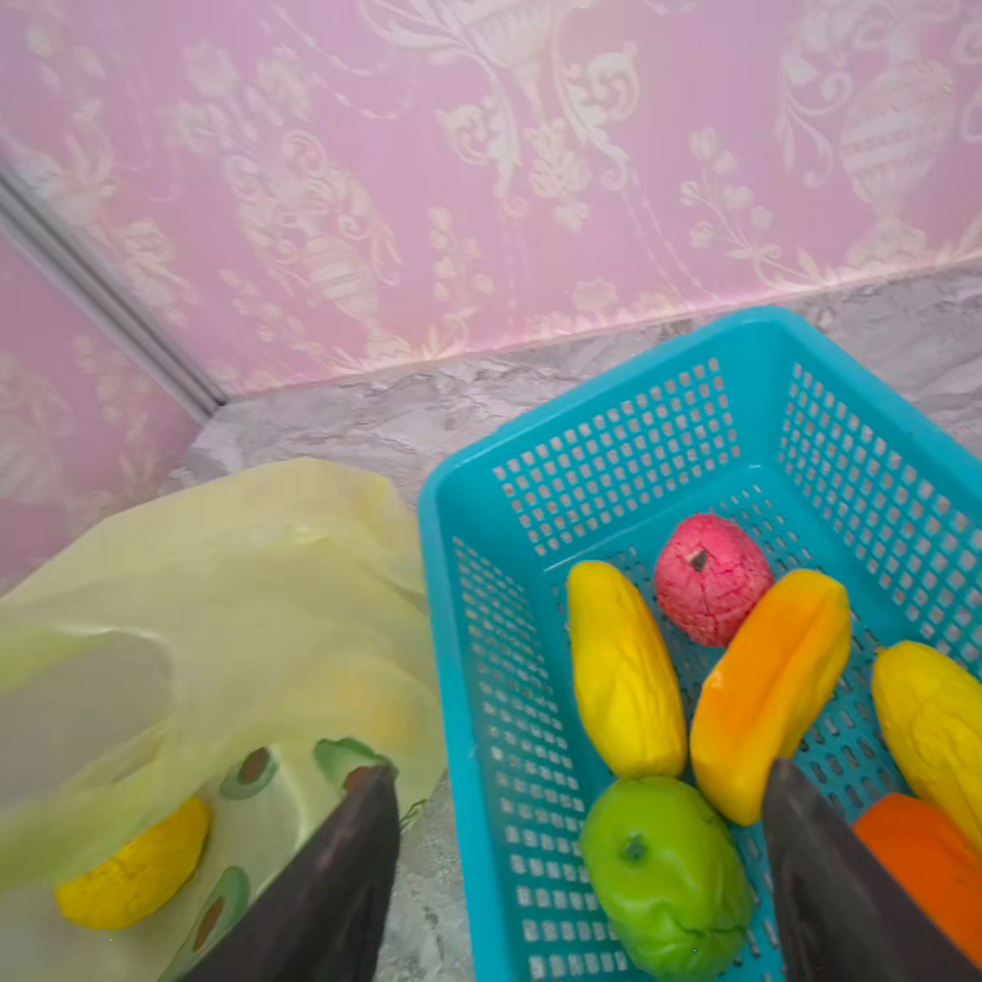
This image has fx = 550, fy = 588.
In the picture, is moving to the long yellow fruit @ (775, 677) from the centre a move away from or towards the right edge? towards
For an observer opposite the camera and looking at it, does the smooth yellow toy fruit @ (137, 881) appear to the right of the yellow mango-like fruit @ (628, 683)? yes
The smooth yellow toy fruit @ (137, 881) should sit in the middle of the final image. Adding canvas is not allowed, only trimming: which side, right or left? right
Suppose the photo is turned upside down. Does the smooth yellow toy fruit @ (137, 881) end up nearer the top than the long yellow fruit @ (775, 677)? yes
